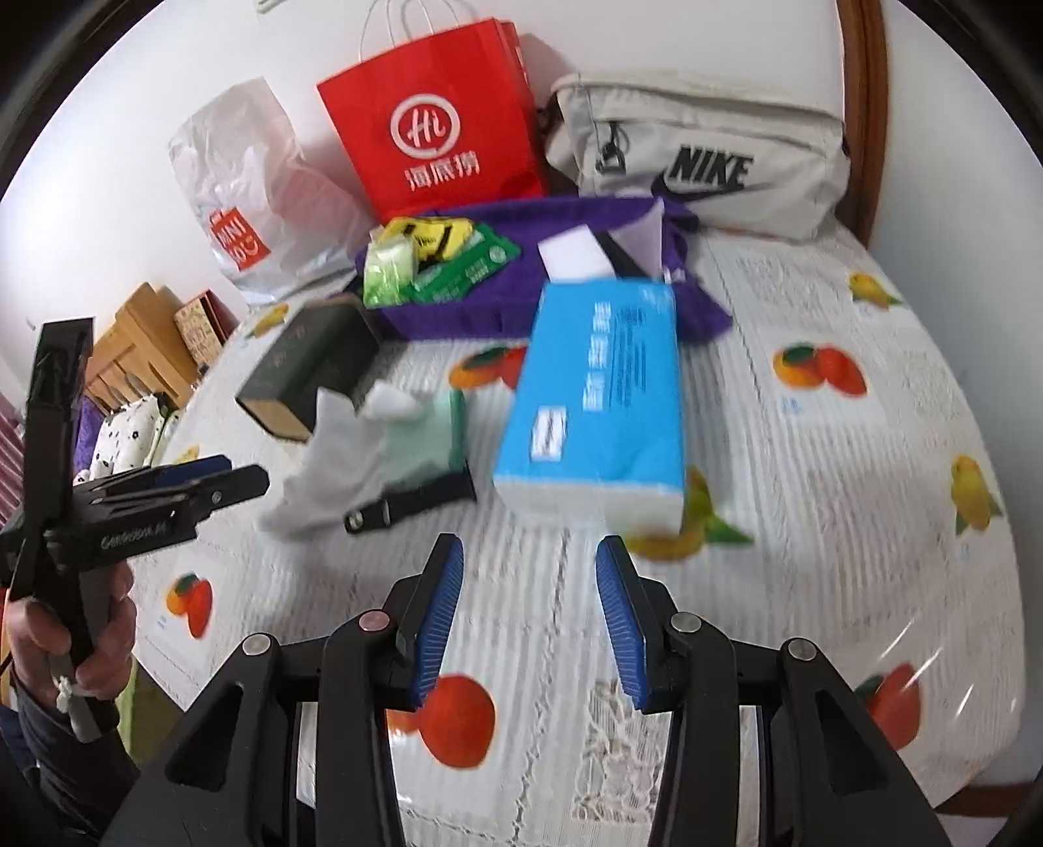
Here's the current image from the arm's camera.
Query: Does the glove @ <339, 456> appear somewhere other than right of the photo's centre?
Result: Yes.
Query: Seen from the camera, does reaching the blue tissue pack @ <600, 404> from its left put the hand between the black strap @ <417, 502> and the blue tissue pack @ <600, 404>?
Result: Yes.
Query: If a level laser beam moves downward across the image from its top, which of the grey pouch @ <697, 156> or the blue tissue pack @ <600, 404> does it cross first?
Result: The grey pouch.
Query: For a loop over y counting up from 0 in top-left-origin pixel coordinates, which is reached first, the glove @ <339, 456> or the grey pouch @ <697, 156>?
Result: The grey pouch.
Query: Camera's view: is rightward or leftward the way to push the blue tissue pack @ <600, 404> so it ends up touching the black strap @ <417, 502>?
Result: Leftward.
